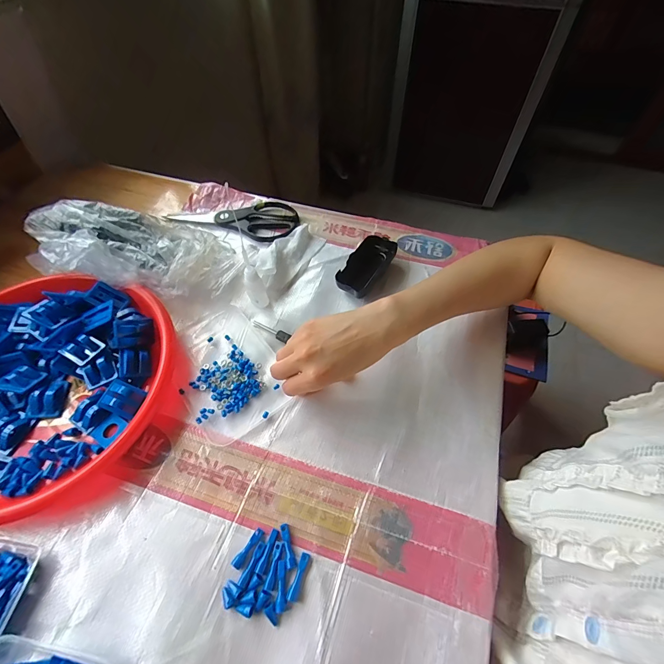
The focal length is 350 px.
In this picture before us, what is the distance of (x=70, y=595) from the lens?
314 millimetres

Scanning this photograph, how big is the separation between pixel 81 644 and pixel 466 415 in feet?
1.365

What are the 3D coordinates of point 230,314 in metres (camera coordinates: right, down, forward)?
(-0.139, -0.024, 0.478)

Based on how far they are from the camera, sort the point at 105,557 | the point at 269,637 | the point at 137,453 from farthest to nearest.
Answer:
the point at 137,453 > the point at 105,557 > the point at 269,637

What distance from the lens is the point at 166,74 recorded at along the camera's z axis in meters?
1.188

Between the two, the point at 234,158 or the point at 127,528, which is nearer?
the point at 127,528

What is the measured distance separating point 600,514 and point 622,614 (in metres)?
0.064

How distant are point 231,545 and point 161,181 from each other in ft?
2.043

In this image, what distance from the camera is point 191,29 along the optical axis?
3.562ft

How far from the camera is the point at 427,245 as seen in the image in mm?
553

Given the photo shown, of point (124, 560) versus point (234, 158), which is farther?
point (234, 158)

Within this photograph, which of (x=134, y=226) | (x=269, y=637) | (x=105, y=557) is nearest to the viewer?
(x=269, y=637)

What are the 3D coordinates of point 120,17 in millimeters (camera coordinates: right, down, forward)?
(-621, -923, 1021)

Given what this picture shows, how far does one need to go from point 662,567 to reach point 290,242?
507 millimetres

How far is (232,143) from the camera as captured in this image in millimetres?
1437

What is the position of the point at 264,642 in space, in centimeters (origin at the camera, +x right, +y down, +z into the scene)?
(-5.7, 26.1, 29.4)

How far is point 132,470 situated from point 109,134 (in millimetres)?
1372

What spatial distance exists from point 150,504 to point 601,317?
1.537 ft

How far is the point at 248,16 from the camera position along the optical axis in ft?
3.544

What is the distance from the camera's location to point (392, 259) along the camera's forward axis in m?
0.536

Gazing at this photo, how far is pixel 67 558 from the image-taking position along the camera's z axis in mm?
331

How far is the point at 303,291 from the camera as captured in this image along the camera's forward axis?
49.8 cm

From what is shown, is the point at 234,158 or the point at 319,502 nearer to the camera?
the point at 319,502
